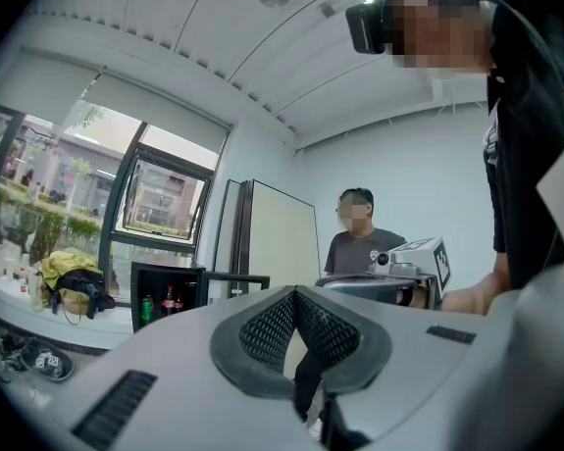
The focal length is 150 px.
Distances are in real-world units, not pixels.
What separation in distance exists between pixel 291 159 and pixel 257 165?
671 millimetres

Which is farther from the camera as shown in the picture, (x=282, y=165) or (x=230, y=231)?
(x=282, y=165)

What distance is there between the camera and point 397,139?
3.864 feet

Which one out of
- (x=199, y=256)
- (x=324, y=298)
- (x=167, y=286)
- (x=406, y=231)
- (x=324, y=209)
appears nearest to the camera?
(x=324, y=298)

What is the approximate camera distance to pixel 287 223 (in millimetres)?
1423

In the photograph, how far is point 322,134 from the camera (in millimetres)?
1759

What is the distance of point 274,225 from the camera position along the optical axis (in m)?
1.300

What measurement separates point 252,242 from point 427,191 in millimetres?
1589

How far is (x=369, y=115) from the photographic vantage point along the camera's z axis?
4.195 feet

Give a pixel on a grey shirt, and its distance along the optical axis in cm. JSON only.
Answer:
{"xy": [356, 243], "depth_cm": 80.7}

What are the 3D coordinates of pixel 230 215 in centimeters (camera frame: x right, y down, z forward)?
(-48.7, -9.4, 135.8)

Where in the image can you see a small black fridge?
(161, 275)

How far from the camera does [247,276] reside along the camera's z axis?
2.625 ft

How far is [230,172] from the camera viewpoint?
1455 mm

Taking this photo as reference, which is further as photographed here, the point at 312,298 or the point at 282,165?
the point at 282,165

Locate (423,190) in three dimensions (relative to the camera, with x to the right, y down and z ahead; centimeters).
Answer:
(128.0, -30.6, 99.2)

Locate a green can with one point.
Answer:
[147,309]

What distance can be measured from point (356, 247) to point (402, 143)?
4.374ft

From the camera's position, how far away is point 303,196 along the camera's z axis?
197.1 centimetres

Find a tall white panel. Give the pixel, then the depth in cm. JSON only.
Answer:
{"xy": [278, 238], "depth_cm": 129.4}

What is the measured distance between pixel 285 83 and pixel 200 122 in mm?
1046
